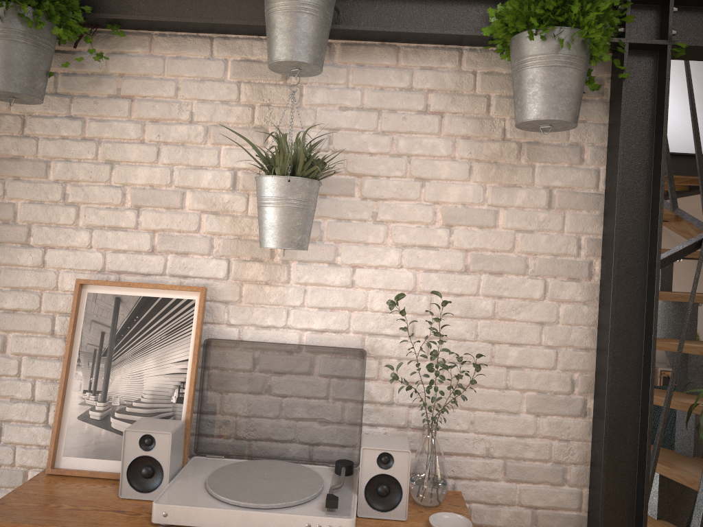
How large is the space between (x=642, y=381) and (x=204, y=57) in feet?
5.57

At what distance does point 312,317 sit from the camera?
193 centimetres

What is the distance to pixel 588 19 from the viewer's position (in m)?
1.60

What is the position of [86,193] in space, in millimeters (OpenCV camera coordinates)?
(-857, -142, 1965)

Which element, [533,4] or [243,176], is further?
[243,176]

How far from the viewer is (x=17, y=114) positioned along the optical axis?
1.98 metres

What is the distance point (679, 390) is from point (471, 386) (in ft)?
5.54

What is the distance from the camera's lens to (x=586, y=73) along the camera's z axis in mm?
1695

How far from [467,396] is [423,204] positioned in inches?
24.3

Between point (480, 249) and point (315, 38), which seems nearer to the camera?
point (315, 38)

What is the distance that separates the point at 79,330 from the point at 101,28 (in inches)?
38.3

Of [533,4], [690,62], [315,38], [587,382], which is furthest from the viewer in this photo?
[690,62]

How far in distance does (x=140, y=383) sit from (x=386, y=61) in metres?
1.26

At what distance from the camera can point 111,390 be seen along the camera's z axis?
1854 mm

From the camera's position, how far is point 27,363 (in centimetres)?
196

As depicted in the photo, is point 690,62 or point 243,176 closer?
point 243,176

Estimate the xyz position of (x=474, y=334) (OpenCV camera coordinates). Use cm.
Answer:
(39, 30, 191)

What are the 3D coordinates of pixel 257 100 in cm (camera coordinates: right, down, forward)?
(-30, -44, 195)

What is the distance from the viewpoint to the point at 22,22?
1722 mm

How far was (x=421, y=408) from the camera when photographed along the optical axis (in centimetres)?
175

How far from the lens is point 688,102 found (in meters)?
4.31

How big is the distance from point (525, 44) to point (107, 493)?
1.70 meters

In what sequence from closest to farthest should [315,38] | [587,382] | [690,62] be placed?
[315,38] → [587,382] → [690,62]
